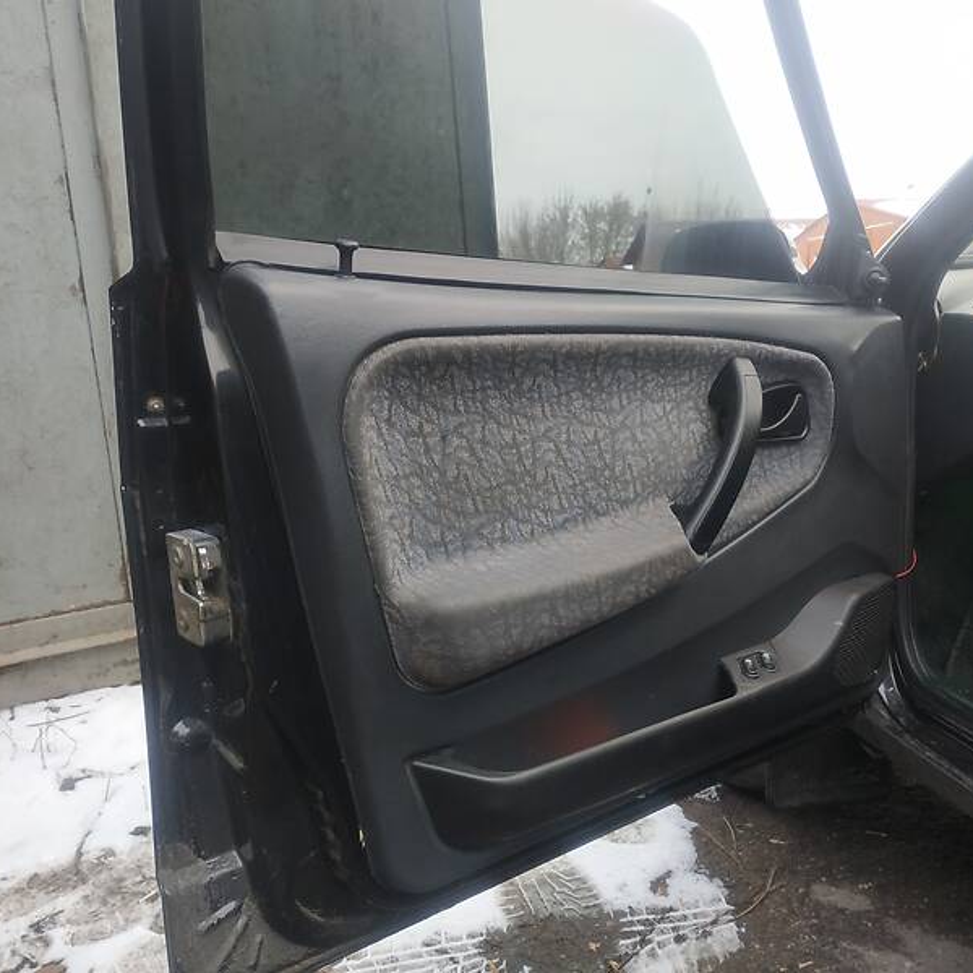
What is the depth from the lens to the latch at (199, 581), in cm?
78.0
